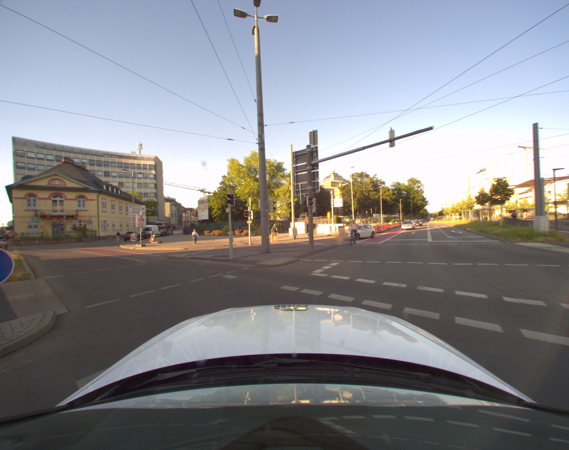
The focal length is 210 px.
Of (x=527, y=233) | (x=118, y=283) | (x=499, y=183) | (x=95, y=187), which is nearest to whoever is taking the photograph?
(x=118, y=283)

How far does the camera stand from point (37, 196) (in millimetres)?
34235

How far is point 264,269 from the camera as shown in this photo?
7.62 m

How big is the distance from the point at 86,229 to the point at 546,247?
162 ft

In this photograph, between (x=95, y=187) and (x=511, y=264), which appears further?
(x=95, y=187)

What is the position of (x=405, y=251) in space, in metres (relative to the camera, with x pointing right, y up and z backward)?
(5.75, -1.36, -10.49)

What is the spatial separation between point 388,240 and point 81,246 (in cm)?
3654

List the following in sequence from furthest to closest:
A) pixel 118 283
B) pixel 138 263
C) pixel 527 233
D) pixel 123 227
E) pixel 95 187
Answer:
1. pixel 123 227
2. pixel 95 187
3. pixel 527 233
4. pixel 138 263
5. pixel 118 283

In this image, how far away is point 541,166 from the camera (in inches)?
636

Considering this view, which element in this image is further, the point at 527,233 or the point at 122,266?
the point at 527,233

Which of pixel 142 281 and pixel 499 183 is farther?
pixel 499 183

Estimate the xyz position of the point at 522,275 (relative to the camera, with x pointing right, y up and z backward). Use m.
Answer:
(5.85, -1.28, -5.32)

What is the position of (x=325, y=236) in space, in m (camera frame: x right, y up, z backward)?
(4.55, -1.54, -26.51)

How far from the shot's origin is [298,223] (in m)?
35.2

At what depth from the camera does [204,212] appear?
59.6 m

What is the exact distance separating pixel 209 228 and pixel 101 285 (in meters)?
49.6

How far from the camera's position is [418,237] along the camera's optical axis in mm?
18862

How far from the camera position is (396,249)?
36.3ft

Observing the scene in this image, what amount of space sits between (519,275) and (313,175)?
31.7 ft

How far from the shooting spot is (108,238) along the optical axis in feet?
139

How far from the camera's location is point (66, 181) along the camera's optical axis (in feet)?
119

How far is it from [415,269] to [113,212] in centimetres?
5578

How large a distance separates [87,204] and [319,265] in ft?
156
